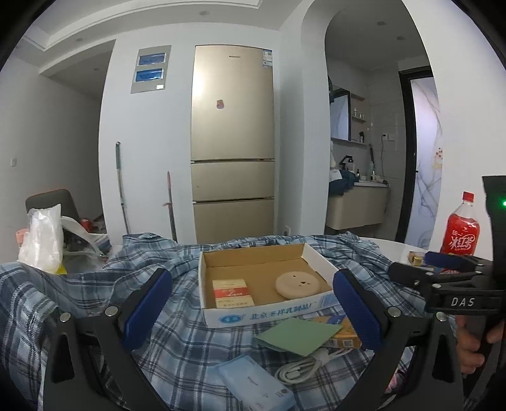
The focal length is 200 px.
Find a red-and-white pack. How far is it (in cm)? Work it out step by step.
Pixel: (232, 292)
Edges: (213, 294), (249, 292)
Span in the image = √((249 − 213)² + (294 − 292)²) = 36 px
Actual span ≈ 5.6 cm
Distance from the camera = focal length × actual span ÷ span in the image = 200 × 5.6 ÷ 36 = 31.1 cm
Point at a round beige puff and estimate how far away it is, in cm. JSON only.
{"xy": [299, 285], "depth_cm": 32.3}
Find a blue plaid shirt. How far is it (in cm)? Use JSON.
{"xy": [177, 335], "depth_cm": 20.8}
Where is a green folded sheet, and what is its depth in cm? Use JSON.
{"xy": [297, 335], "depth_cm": 21.0}
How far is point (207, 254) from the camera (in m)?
0.395
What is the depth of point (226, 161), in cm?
113.6
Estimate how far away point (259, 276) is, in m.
0.376
